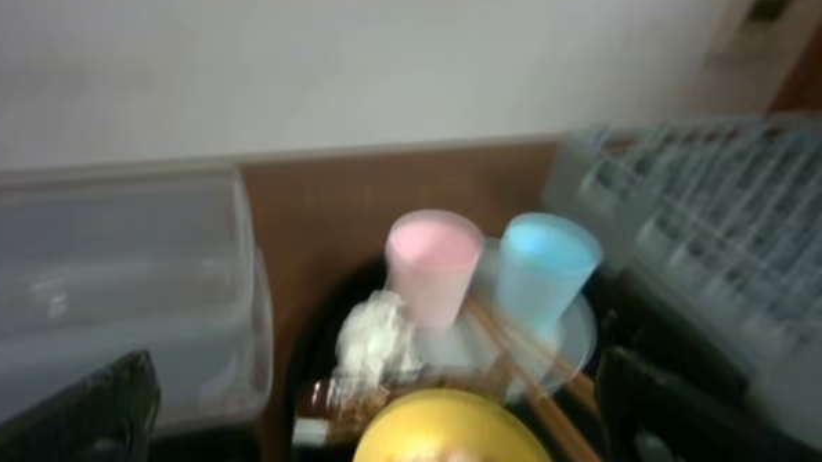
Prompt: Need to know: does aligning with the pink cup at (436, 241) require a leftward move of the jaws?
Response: No.

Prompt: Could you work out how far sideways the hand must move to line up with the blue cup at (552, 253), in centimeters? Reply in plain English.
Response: To line the gripper up with the blue cup at (552, 253), it needs to move 15.8 cm right.

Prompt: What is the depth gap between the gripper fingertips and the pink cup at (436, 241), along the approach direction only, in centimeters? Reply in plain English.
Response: Projected onto the approach axis, the distance from the fingertips to the pink cup at (436, 241) comes to 28.3 cm.

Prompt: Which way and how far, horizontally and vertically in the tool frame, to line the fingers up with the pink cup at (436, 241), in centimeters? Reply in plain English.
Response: The sideways and vertical offset from the gripper's axis to the pink cup at (436, 241) is 5.1 cm right and 12.9 cm down.

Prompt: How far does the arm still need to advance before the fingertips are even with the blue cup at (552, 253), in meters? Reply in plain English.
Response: Looking down the gripper's axis, the fingertips are behind the blue cup at (552, 253) by 0.282 m.

